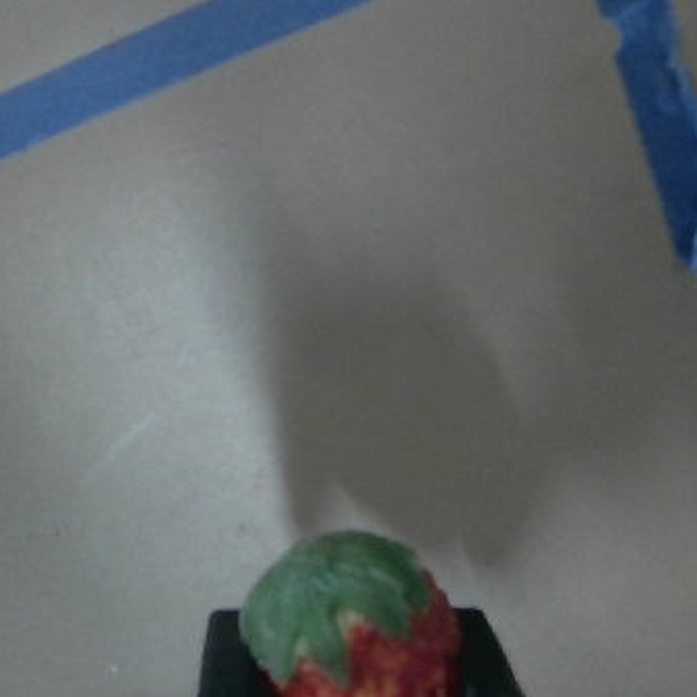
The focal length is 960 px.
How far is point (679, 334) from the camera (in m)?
0.156
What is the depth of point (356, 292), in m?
0.163
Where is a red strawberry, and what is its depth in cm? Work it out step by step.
Location: (350, 629)
Edges: (267, 676), (457, 626)
Span in pixels = sqrt((457 - 267)^2 + (676 - 626)^2) = 196 px
Real span ≈ 2.8 cm
Depth = focal length * real span / span in pixels = 960 * 2.8 / 196 = 13.7 cm
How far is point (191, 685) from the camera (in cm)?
18.9
